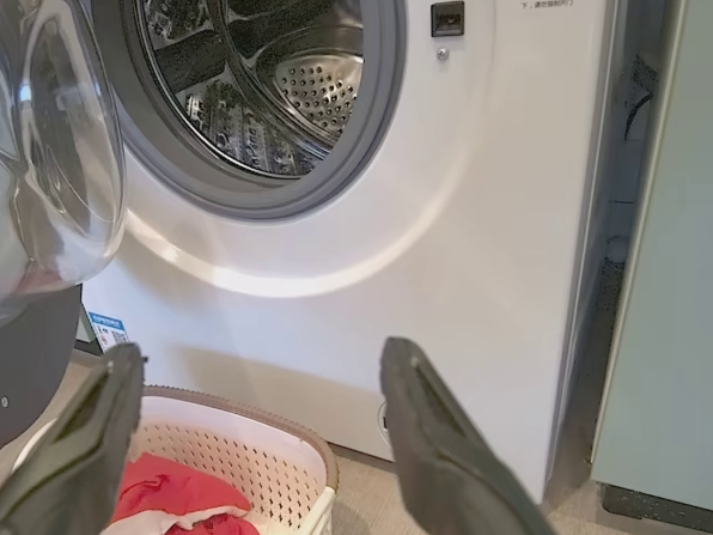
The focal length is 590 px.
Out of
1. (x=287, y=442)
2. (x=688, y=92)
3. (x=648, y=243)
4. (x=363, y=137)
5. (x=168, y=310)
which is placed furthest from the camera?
(x=168, y=310)

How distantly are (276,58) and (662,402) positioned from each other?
567mm

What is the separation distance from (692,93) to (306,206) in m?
0.299

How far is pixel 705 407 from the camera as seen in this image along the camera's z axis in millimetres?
485

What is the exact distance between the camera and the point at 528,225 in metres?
0.451

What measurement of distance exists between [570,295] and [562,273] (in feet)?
0.066

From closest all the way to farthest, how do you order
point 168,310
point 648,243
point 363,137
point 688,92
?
point 688,92, point 648,243, point 363,137, point 168,310

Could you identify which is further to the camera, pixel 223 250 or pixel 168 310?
pixel 168 310

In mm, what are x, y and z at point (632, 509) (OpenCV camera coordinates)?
(263, 234, 607)

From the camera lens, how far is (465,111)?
43.6cm

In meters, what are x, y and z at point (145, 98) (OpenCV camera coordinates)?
(-0.222, -0.178, 0.585)

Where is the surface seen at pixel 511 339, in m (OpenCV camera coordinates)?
(0.126, 0.061, 0.512)

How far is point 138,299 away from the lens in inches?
27.45

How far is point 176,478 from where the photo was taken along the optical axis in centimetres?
53.6

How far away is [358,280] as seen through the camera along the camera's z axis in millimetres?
541

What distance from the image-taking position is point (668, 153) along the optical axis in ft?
1.302

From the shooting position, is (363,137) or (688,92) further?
(363,137)

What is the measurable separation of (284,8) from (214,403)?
48.8 centimetres

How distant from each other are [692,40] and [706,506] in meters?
0.390

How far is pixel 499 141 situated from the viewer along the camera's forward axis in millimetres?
425

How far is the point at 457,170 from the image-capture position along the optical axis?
455 millimetres

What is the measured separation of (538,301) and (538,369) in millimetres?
69

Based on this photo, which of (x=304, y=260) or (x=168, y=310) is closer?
(x=304, y=260)
